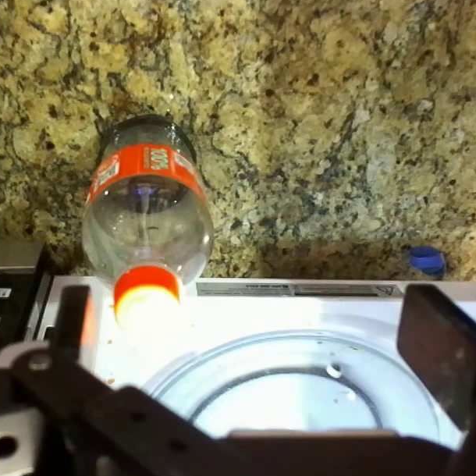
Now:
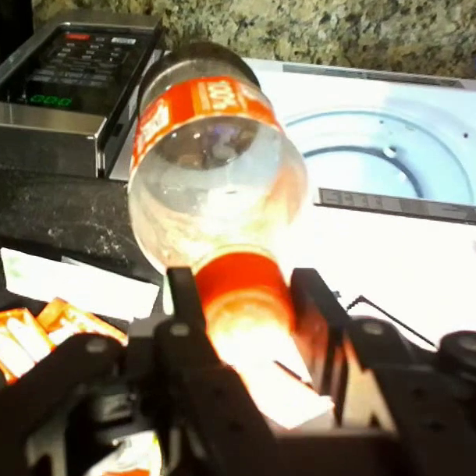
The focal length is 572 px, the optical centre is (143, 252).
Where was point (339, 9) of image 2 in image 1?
[251, 214]
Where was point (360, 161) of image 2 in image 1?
[301, 381]
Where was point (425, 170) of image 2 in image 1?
[376, 385]
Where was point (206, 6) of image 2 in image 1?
hidden
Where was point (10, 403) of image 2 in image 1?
on the gripper
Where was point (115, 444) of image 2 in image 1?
on the gripper
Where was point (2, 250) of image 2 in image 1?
out of view
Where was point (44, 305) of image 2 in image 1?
out of view
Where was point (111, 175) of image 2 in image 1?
out of view
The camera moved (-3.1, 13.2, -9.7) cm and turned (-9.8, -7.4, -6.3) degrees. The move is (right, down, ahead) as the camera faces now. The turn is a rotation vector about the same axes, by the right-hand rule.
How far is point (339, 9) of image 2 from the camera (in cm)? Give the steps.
Same point in image 1: (251, 214)
Lens distortion: small
With the camera's turn undone = (251, 214) rotated by (9.8, 7.4, 6.3) degrees = (343, 128)
Disparity in y = 128 − 9 = 119 px
Pixels from centre = 128 − 252 = -124 px
Depth = (focal length × move down − pixels from centre × move ahead) / disparity = (572 × 13.2 − (-124) × (-9.7)) / 119 = (7550.4 − 1202.8) / 119 = 6347.6 / 119 = 53.3 cm
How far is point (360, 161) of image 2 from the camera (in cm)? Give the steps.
Same point in image 1: (301, 381)
Lens distortion: small
With the camera's turn undone = (301, 381) rotated by (9.8, 7.4, 6.3) degrees = (368, 305)
Disparity in y = 305 − 161 = 144 px
Pixels from centre = 305 − 252 = 53 px
Depth = (focal length × move down − pixels from centre × move ahead) / disparity = (572 × 13.2 − 53 × (-9.7)) / 144 = (7550.4 − (-514.1)) / 144 = 8064.5 / 144 = 56.0 cm
